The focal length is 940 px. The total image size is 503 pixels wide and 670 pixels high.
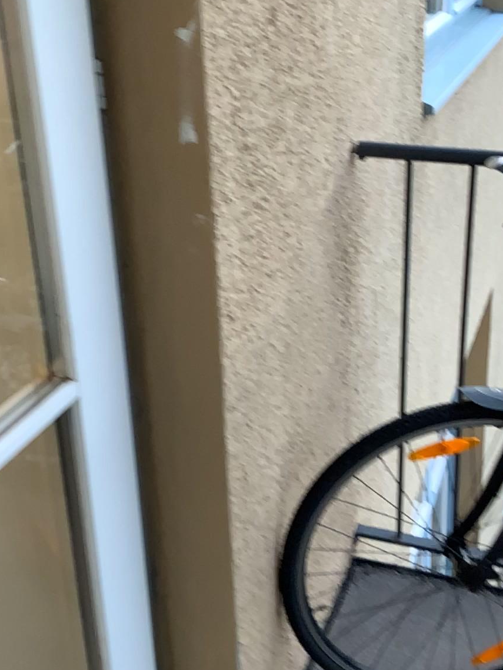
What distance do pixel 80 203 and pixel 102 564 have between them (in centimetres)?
59

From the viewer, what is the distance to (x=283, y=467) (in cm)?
184

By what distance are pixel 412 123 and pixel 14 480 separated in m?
1.43

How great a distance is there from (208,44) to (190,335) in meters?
0.43

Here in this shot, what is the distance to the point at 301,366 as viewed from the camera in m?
1.85

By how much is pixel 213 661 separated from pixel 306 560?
357 mm

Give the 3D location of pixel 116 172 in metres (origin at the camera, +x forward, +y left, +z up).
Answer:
(1.32, 0.19, 0.23)

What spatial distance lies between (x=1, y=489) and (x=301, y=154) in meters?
0.84

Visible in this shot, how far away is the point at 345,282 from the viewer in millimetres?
2037

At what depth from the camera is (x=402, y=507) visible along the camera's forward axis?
294cm

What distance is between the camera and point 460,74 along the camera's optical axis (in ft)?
11.1

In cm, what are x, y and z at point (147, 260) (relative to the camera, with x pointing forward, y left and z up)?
(137, 15, 11)

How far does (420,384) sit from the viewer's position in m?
3.14

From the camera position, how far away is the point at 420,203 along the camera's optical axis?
3167mm

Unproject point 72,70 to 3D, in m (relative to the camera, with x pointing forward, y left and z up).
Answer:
(1.19, 0.23, 0.34)

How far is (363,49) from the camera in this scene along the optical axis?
1979 millimetres

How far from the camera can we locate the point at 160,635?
5.58 ft
